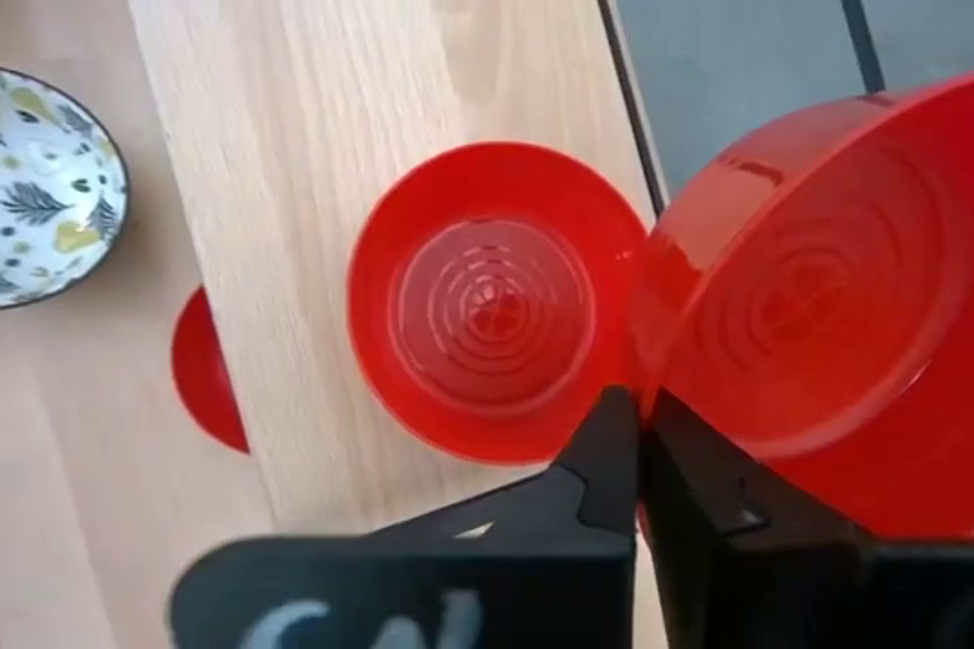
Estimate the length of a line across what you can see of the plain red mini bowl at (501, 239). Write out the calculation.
Real size ≈ 12.2 cm
Opposite edges: (474, 458), (509, 144)
Apparent size = √((509 - 474)² + (458 - 144)²) = 316 px
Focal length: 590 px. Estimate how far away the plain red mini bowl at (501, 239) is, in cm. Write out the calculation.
Depth = focal length · real size / apparent size = 590 · 12.2 / 316 = 22.8 cm
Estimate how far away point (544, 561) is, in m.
0.034
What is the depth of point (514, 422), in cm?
23.2
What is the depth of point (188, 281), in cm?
36.1
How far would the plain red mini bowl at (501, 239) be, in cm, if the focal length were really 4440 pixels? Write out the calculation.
Depth = focal length · real size / apparent size = 4440 · 12.2 / 316 = 171.4 cm
